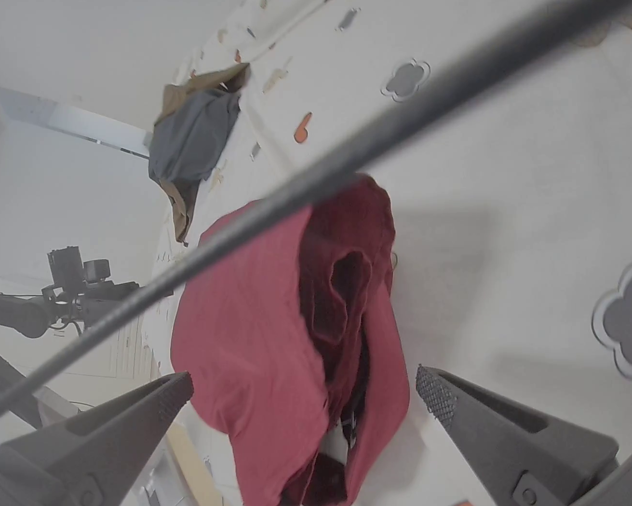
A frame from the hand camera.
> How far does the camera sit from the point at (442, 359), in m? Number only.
0.124
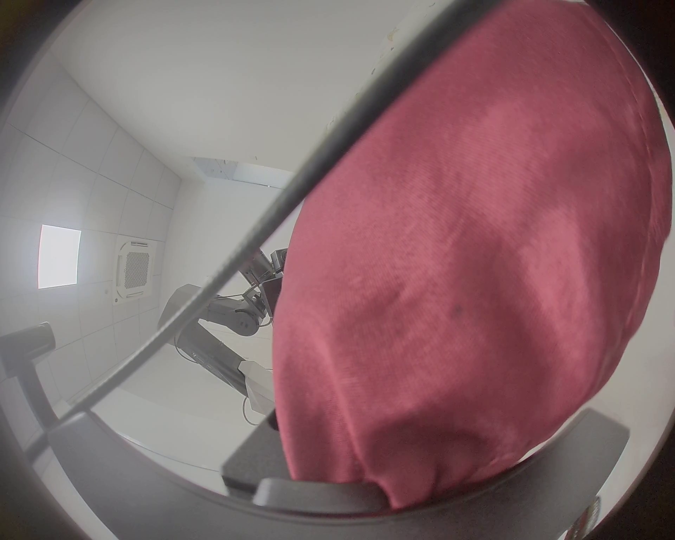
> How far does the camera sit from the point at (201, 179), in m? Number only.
2.575
